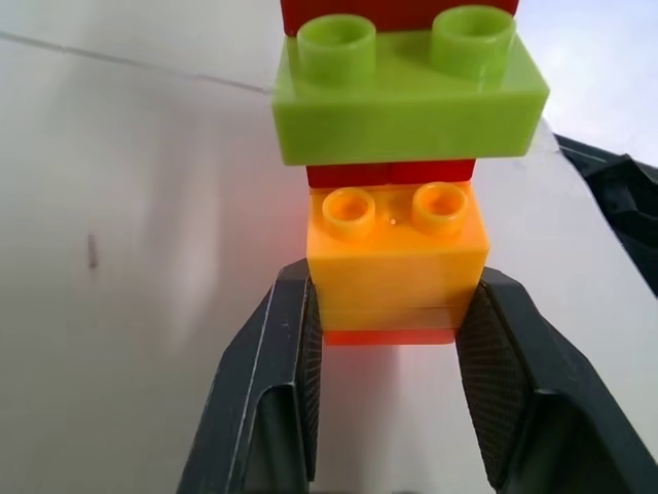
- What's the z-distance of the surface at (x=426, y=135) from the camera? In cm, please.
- The depth is 6.7 cm.
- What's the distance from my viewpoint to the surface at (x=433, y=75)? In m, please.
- 0.065 m or so.
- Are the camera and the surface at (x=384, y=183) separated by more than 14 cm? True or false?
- false
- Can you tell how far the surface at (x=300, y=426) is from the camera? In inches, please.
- I'd estimate 2.5 in.
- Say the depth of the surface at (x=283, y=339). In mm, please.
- Its depth is about 66 mm.
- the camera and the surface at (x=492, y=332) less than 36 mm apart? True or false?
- false
